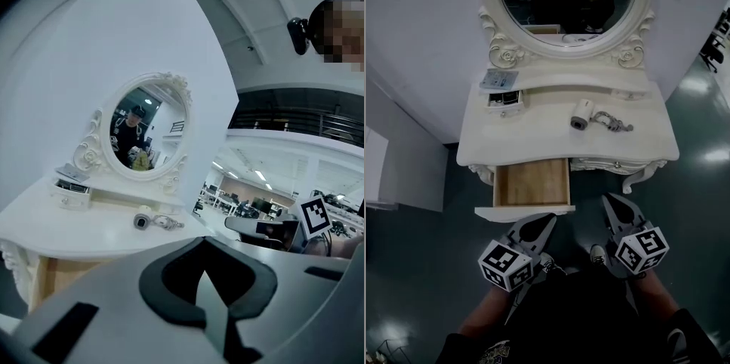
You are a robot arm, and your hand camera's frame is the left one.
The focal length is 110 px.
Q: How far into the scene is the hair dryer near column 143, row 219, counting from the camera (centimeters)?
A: Close to 46.5 centimeters.
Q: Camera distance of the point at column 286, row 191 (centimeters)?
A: Roughly 414.6 centimeters from the viewpoint.
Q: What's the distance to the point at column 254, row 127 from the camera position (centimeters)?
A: It's 284.6 centimeters away.
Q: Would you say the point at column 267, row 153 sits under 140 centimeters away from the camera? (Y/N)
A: N
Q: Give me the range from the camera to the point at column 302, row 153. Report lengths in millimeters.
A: Estimated at 1570 millimeters.
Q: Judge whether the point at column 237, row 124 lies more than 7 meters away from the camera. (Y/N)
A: N
